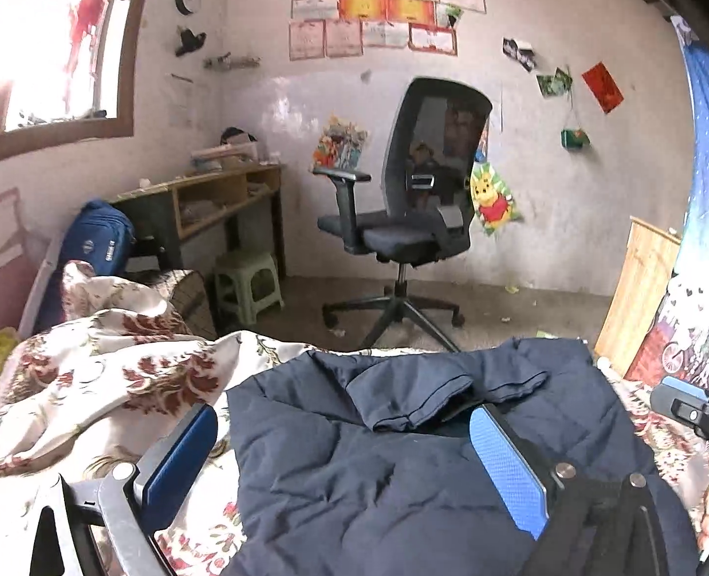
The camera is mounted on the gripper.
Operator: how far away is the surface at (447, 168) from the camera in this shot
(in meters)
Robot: 0.914 meters
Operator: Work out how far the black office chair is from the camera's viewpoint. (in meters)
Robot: 0.902 meters
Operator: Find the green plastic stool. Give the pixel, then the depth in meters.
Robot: (248, 285), 1.357 meters
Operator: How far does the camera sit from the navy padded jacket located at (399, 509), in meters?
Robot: 0.183 meters
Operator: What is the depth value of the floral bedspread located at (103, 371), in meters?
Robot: 0.281 meters
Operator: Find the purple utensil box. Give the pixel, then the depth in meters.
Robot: purple utensil box not found
